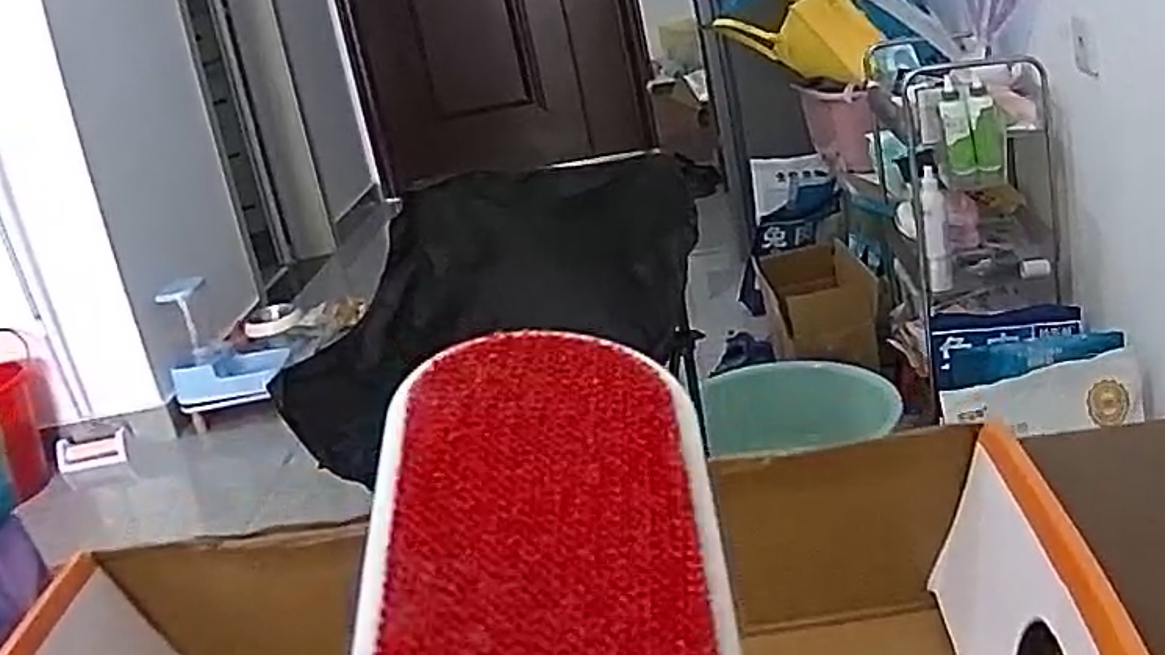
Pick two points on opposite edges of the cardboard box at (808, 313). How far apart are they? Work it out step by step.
True size ~ 21.0 cm
Edge pixels: (771, 322), (878, 299)
Apparent size = sqrt((878 - 771)**2 + (322 - 299)**2) = 109 px
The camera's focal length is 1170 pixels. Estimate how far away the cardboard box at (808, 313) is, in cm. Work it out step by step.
Distance = focal length * true size / apparent size = 1170 * 21.0 / 109 = 225.4 cm
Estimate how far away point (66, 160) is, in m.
2.515
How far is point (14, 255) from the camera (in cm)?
259.0
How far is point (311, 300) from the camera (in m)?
3.437
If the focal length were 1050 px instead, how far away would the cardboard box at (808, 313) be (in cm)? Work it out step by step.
Distance = focal length * true size / apparent size = 1050 * 21.0 / 109 = 202.3 cm
